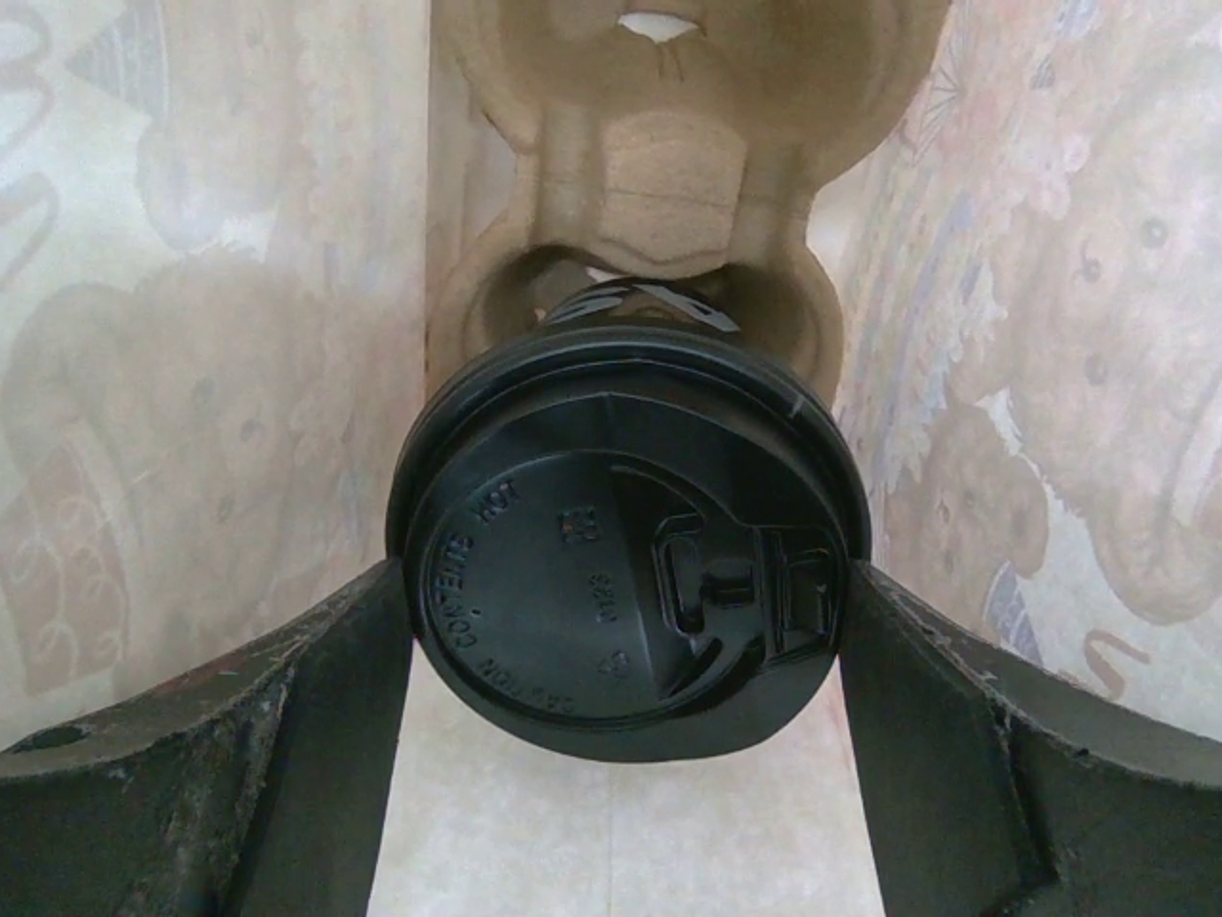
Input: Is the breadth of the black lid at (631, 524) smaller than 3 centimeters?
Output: No
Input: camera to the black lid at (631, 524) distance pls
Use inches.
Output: 5.2 inches
